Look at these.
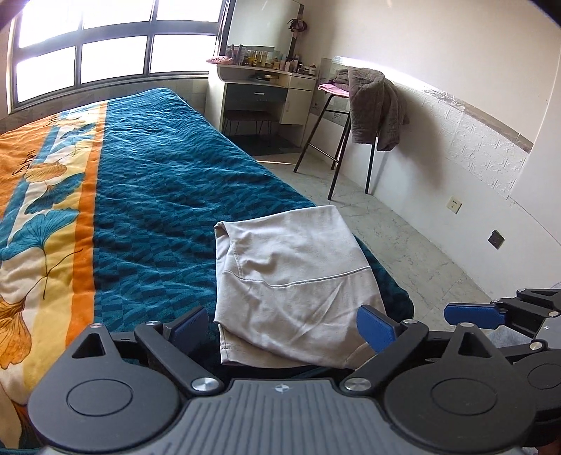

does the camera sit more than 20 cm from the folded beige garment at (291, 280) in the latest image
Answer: yes
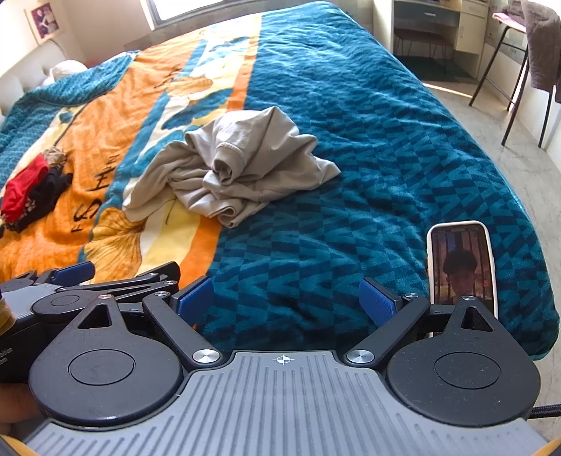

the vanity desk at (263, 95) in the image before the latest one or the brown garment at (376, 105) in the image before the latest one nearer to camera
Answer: the brown garment
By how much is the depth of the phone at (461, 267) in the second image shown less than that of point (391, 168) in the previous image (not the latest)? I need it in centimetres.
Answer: 163.9 cm
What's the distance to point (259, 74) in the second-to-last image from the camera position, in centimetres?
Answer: roughly 204.3 cm
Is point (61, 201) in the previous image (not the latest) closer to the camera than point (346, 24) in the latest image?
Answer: yes
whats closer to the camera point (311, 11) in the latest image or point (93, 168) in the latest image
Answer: point (93, 168) in the latest image
